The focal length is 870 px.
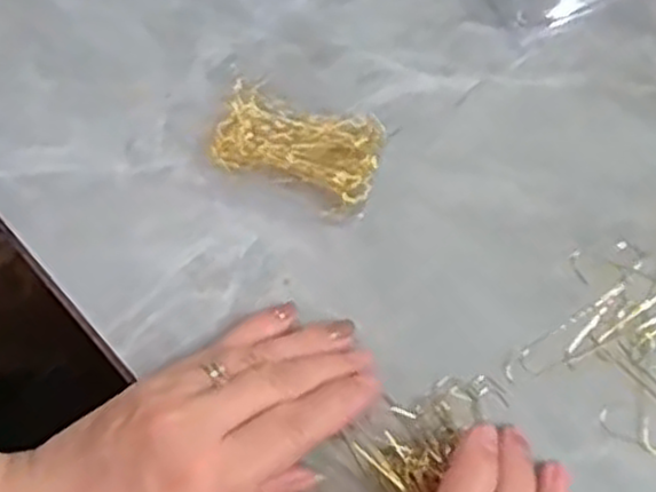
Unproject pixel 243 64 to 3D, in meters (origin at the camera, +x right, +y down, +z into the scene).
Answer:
(-0.040, -0.086, 0.407)

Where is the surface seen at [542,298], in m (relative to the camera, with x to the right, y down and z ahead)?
(0.092, 0.022, 0.374)

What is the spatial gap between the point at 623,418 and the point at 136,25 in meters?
0.283

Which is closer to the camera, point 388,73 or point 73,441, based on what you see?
point 73,441

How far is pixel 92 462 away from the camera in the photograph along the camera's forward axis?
303 millimetres

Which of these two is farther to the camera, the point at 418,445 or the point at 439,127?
the point at 439,127

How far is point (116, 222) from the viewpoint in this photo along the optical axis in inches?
15.01

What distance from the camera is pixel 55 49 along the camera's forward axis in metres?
0.409

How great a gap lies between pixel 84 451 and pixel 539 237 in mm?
211

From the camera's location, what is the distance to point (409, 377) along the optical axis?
35.7 centimetres

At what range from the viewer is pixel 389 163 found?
39.1cm

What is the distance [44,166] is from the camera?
38.5 cm

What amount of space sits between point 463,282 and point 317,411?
9.6cm

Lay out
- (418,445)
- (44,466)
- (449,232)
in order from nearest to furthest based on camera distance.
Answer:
(44,466) → (418,445) → (449,232)

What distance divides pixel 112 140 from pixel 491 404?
203 millimetres

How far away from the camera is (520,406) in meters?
0.355

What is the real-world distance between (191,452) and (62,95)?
19.3 cm

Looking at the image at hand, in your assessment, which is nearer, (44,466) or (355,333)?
(44,466)

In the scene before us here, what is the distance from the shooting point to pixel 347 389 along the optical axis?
12.97 inches

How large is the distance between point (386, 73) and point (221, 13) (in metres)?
0.087

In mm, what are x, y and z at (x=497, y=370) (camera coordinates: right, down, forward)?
(70, 52, 361)

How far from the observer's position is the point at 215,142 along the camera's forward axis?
0.387 m

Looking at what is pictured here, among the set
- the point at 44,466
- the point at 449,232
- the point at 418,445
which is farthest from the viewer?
the point at 449,232
